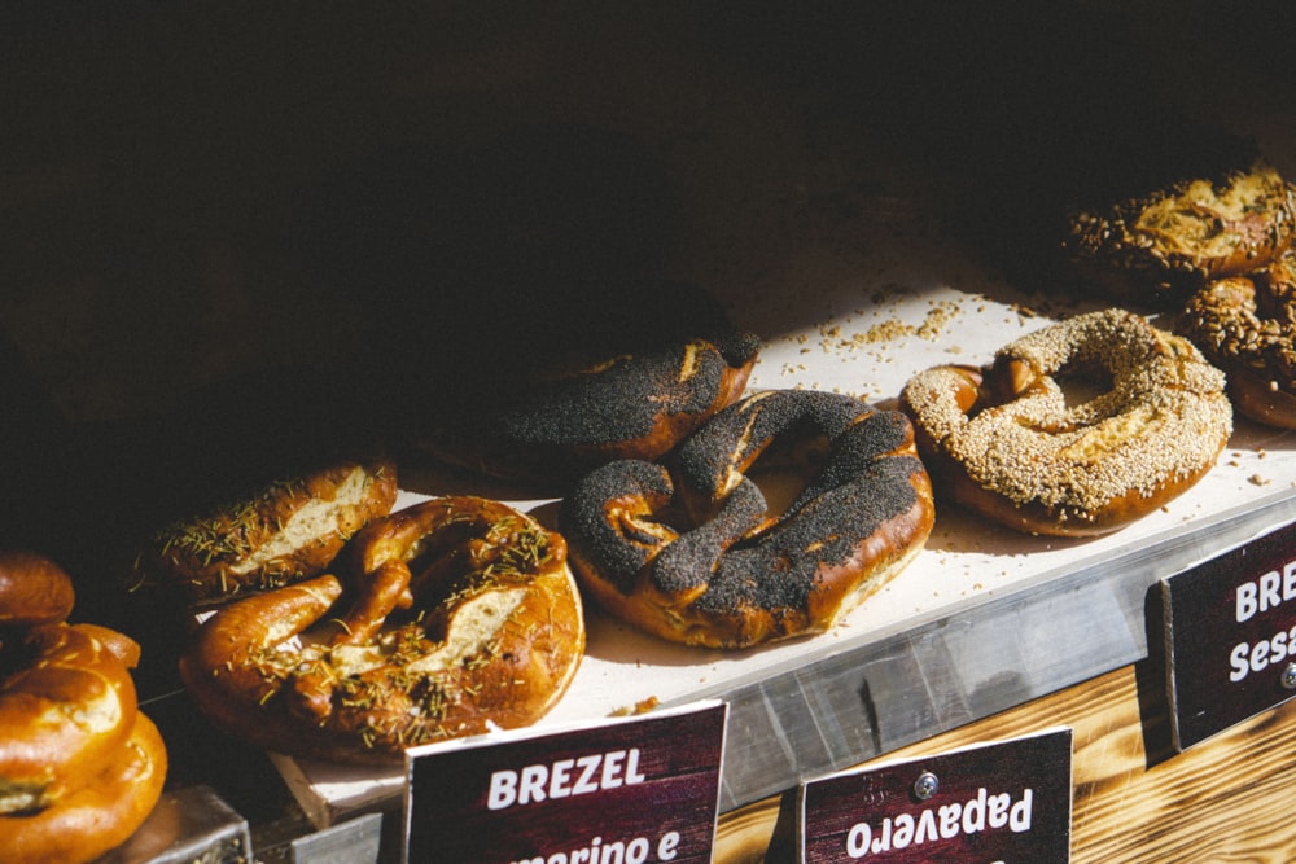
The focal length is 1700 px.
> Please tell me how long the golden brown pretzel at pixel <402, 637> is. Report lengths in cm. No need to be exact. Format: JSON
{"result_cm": 15}
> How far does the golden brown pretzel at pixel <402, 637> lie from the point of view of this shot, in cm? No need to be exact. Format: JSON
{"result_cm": 65}
